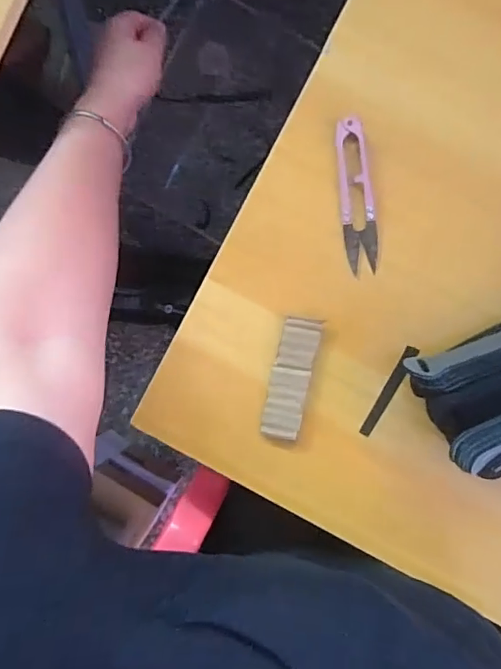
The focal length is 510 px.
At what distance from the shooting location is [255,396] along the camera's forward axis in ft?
1.239

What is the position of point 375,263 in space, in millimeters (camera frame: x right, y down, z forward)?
(89, -49, 360)

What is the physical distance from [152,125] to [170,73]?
0.364ft

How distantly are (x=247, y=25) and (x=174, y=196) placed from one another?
31.0 centimetres

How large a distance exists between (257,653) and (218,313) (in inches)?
8.95

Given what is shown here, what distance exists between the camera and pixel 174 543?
1.354ft

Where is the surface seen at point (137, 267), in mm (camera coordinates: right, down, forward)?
(-194, -114, 921)

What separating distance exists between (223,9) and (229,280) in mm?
701

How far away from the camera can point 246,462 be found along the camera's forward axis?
372 mm

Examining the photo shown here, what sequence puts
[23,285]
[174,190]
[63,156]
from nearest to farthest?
1. [23,285]
2. [63,156]
3. [174,190]

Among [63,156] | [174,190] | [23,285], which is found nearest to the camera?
[23,285]

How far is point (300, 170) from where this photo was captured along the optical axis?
36.4cm

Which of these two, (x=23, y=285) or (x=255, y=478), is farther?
(x=255, y=478)

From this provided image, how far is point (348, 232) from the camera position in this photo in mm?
362

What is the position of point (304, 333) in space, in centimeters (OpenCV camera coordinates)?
(3.9, 0.0, 36.4)

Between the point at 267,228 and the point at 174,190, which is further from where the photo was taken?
the point at 174,190

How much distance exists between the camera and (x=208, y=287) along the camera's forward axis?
378 mm

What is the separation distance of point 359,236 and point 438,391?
0.124 m

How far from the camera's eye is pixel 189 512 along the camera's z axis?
0.429 meters

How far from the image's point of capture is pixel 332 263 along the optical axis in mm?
367

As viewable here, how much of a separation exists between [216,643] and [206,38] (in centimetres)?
91.5

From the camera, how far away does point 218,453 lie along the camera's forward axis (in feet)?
1.232

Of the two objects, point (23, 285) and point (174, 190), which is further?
point (174, 190)
